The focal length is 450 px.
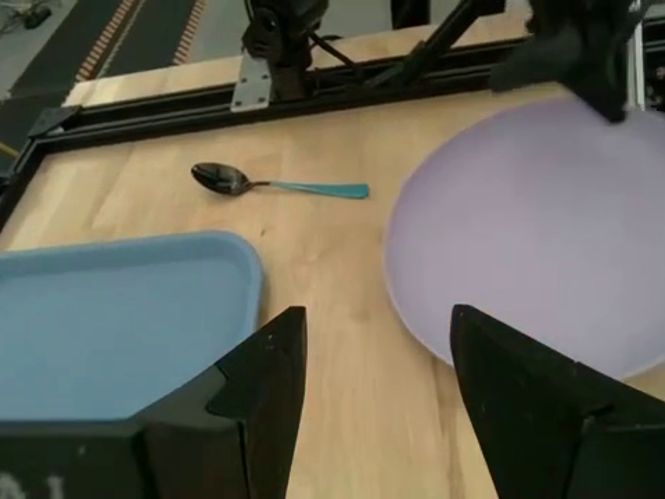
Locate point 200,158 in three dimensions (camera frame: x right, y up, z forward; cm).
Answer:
(-16.5, 11.4, 56.6)

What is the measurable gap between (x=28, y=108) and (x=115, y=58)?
0.573m

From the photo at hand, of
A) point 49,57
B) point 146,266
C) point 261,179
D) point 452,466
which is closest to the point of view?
point 452,466

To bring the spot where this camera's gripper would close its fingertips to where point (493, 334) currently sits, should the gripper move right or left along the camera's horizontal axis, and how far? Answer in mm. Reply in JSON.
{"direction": "right", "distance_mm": 19}

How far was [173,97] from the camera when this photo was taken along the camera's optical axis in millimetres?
632

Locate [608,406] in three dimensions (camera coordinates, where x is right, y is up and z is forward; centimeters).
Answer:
(3.7, -2.1, 5.9)

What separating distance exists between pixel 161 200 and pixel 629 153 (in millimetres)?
473

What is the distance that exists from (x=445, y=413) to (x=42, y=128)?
2.136ft

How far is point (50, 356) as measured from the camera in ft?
1.373

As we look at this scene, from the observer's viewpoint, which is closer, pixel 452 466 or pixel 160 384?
pixel 452 466

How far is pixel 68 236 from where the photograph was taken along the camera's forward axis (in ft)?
1.709

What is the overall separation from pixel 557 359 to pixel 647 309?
308 mm

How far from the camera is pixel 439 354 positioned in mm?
328

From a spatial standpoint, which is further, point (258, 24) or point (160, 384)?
point (258, 24)

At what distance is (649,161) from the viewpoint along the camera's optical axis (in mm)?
342

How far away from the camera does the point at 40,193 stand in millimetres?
579

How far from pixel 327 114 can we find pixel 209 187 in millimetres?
180

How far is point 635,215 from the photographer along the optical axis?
34.4 centimetres

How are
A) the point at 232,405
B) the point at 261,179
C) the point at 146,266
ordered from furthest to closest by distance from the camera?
the point at 261,179 > the point at 146,266 > the point at 232,405

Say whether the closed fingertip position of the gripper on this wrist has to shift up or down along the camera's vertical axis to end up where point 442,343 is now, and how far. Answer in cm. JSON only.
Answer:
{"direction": "down", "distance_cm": 5.0}

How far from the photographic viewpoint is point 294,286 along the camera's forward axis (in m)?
0.420

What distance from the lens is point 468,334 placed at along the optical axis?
0.305 ft

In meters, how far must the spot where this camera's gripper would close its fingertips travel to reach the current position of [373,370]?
0.257

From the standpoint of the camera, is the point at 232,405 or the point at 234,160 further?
the point at 234,160

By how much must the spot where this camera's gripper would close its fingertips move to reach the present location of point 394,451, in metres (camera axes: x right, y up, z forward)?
(0.032, -0.123, 0.206)

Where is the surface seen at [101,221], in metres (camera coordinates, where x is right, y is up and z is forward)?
(-0.269, 0.033, 0.526)

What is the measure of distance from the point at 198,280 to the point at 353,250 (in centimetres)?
15.5
